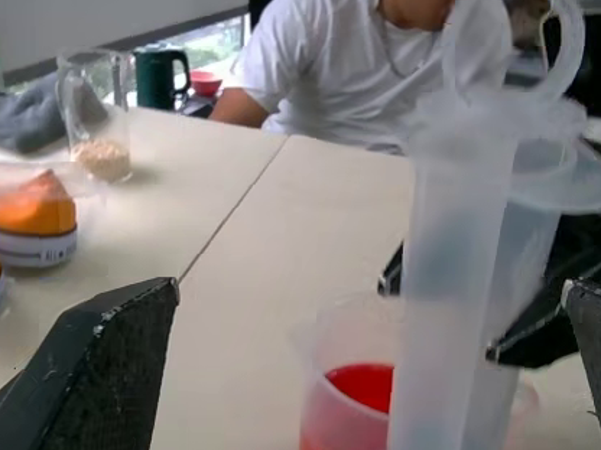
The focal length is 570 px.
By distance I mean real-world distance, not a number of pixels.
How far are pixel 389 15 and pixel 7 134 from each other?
25.62 inches

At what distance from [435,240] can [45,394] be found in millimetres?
95

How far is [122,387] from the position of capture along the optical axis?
7.6 centimetres

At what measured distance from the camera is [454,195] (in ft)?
0.421

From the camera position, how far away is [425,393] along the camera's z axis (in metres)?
0.157

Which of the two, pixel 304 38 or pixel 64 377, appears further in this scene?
pixel 304 38

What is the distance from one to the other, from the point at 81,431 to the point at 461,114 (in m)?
0.099

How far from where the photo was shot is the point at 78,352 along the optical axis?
0.231 ft

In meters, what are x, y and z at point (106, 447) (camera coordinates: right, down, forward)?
(-0.024, 0.028, 0.070)

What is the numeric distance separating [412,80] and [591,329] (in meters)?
0.984

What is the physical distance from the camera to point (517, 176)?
0.124 meters

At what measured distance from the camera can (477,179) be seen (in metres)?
0.125

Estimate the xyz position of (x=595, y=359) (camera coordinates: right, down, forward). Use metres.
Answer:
(0.047, 0.021, 0.087)

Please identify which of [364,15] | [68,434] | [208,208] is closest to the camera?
[68,434]

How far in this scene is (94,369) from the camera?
0.070m

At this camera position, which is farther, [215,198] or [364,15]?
[364,15]

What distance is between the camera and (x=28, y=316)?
0.411 meters

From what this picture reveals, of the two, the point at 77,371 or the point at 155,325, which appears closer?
the point at 77,371

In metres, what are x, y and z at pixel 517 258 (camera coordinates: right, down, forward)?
(0.052, 0.008, 0.133)

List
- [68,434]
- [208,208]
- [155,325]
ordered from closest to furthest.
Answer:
[68,434], [155,325], [208,208]

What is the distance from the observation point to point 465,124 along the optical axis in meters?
0.125

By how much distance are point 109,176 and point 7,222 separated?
0.171 m
